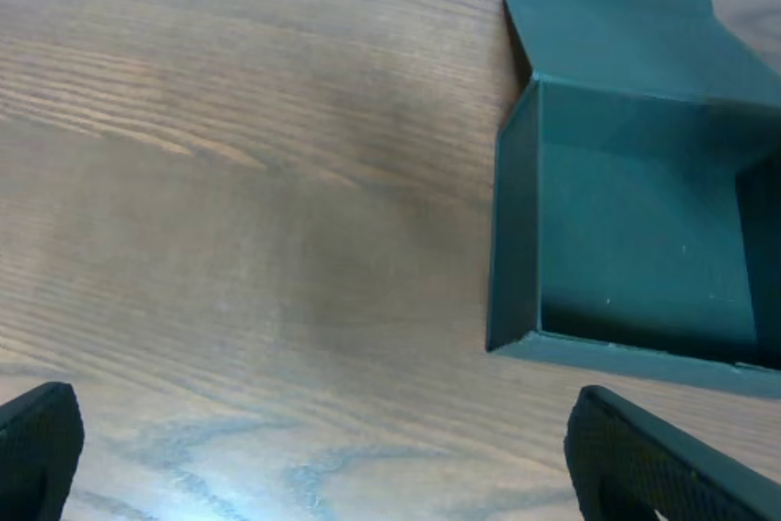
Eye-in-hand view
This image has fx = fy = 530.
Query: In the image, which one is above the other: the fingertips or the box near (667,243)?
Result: the box near (667,243)
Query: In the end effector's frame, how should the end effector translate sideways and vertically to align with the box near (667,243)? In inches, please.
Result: right by 10.7 inches, down by 4.8 inches
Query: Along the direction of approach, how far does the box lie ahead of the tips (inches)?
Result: about 11.6 inches
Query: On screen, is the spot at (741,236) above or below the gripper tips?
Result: above
